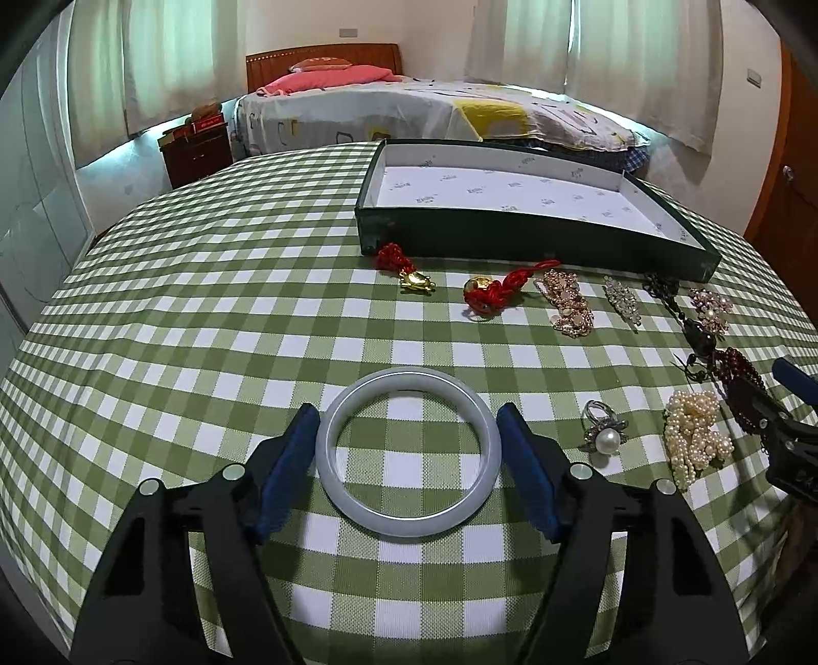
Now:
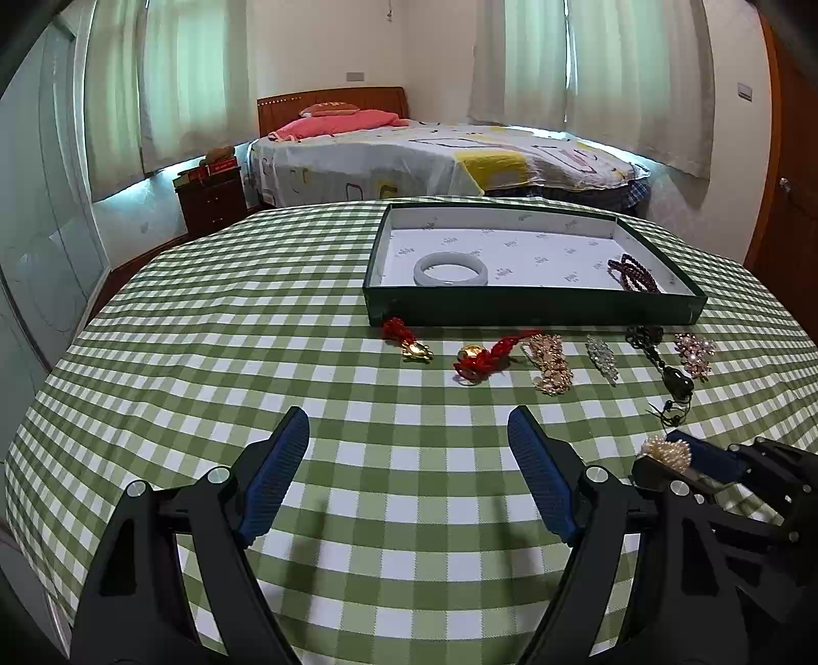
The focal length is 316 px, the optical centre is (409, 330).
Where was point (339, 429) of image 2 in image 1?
[324, 370]
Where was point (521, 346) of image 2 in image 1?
[535, 281]
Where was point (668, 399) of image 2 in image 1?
[691, 353]
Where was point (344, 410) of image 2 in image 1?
[330, 348]
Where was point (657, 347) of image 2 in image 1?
[675, 298]
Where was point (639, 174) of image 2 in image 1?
[639, 142]
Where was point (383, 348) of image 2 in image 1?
[376, 279]
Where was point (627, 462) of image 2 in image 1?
[657, 415]
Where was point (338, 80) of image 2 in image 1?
[331, 36]
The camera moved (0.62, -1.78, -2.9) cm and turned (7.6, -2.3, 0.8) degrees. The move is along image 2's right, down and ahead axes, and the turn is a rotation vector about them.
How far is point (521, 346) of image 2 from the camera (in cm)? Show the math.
Match in image 1: (535, 281)
Lens distortion: too large to triangulate
Depth ≈ 21.0 cm
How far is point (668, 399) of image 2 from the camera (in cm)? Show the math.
Match in image 1: (691, 353)
Lens distortion: too large to triangulate
Depth ≈ 15.5 cm
